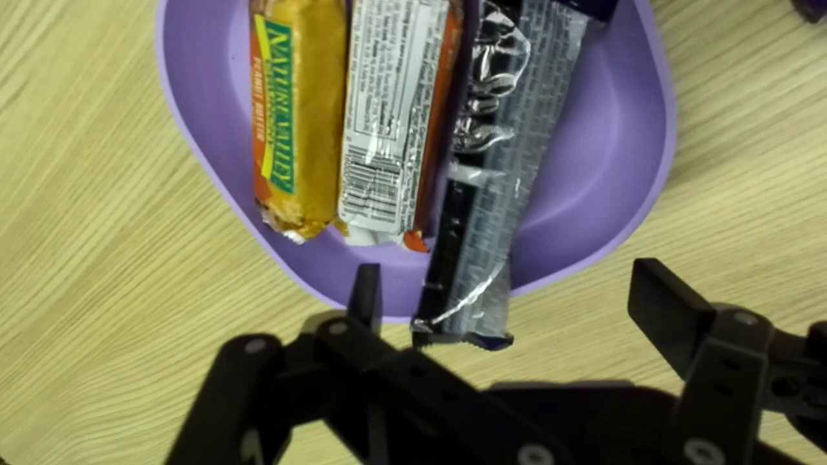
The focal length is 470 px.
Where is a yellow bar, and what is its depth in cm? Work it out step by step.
Position in the image: (303, 116)
Edge pixels: (252, 122), (343, 121)
Span in the image = sqrt((343 - 252)^2 + (122 - 121)^2) = 91 px
Physical span: about 3.7 cm
Distance from the camera = focal length * physical span / span in the image = 470 * 3.7 / 91 = 19.1 cm
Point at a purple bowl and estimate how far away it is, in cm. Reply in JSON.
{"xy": [594, 161], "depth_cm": 20.2}
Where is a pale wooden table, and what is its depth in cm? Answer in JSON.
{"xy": [97, 194], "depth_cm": 28.4}
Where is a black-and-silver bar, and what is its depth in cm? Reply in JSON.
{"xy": [494, 187], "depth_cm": 18.2}
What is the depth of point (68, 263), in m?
0.320
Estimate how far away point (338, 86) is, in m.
0.190
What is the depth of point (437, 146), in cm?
20.2
